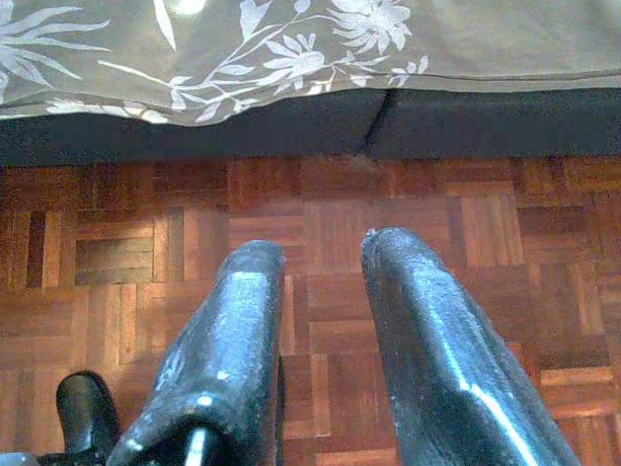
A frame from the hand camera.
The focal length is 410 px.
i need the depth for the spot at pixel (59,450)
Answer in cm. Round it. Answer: 61
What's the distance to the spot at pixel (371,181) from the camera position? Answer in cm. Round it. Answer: 71
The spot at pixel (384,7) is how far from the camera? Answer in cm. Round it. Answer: 32
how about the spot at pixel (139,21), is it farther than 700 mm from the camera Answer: No
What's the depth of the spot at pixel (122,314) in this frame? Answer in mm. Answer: 660
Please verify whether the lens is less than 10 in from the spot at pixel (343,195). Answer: No
